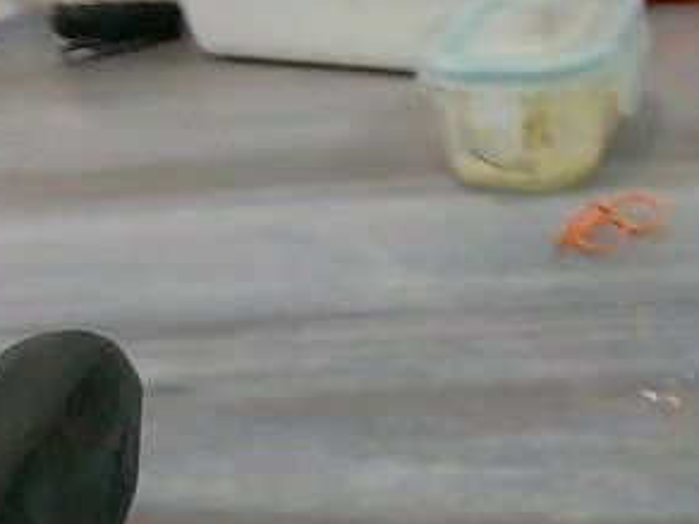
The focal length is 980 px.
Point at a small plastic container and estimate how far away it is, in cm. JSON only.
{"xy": [535, 70], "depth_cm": 28.0}
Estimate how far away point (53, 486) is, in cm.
7.7
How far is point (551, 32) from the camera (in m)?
0.307
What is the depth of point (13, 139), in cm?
40.6
